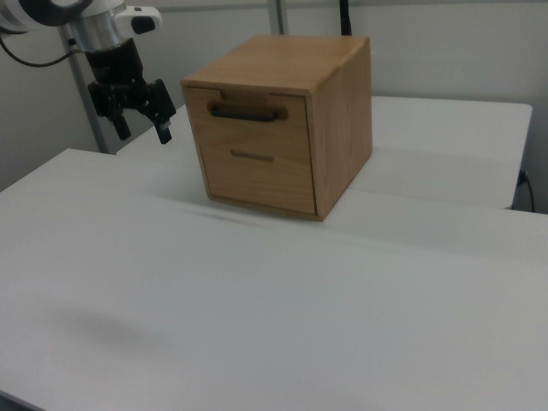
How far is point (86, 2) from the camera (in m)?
0.685
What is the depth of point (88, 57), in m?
0.768
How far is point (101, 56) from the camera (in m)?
0.757
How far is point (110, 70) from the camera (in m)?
0.766
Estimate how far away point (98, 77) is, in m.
0.781
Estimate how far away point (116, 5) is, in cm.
73.7
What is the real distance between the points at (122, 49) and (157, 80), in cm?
6.7
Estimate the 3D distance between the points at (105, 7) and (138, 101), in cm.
14.6
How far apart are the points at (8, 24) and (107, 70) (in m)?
0.144
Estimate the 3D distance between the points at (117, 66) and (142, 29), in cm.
6.5
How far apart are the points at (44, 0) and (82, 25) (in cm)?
9.6
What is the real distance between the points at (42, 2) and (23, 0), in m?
0.020
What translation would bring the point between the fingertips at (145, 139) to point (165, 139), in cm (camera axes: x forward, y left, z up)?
-3.4, -4.0, -0.6
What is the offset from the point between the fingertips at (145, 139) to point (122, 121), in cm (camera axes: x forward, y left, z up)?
0.6, 4.2, 3.1
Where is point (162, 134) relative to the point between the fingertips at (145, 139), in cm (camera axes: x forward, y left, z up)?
-3.9, -3.6, 0.2
